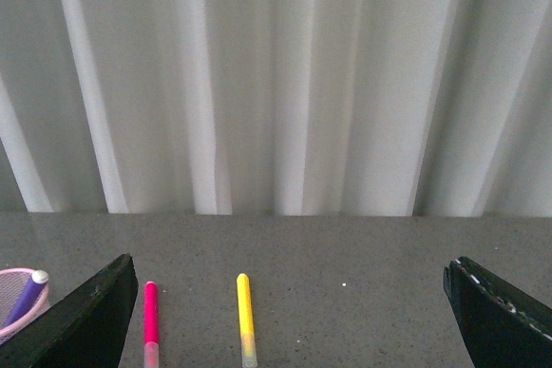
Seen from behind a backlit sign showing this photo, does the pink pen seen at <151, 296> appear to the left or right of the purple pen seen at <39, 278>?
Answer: left
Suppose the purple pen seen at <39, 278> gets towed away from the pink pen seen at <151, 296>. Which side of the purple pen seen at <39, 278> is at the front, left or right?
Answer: left
